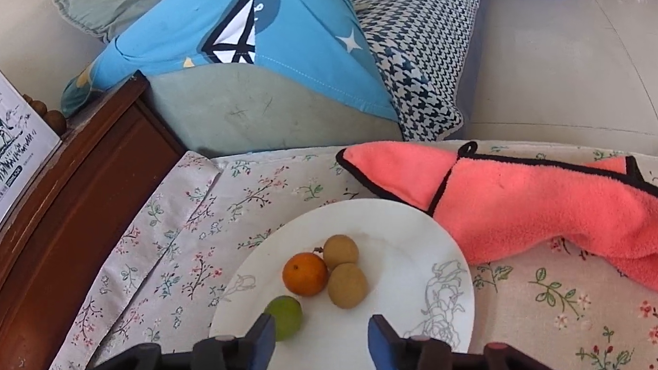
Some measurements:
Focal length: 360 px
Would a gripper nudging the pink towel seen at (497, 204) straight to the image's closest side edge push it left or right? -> right
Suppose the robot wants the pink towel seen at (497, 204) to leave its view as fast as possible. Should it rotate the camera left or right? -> left
